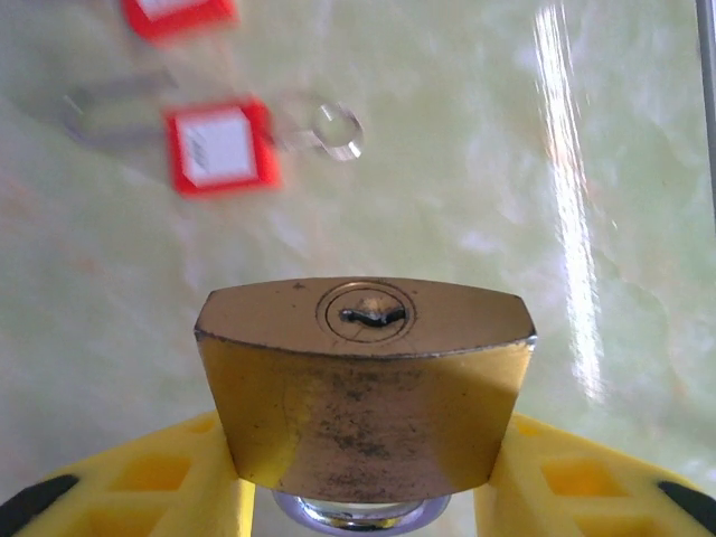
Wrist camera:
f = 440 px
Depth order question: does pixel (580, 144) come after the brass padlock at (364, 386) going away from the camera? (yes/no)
yes
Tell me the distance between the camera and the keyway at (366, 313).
6.3 cm
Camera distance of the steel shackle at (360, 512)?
8.1 cm
